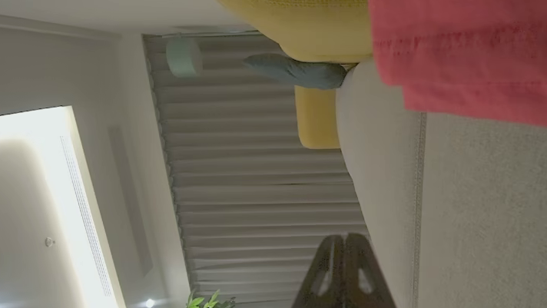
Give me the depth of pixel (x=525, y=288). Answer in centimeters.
17.7 centimeters
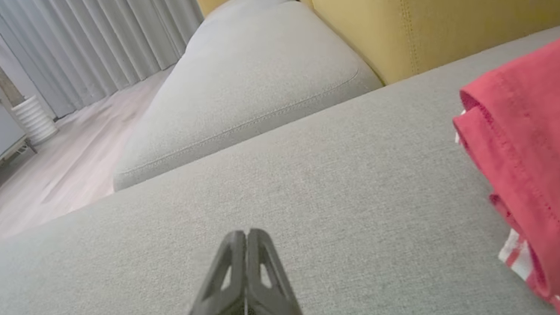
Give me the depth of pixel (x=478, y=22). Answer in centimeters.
56.2 centimeters
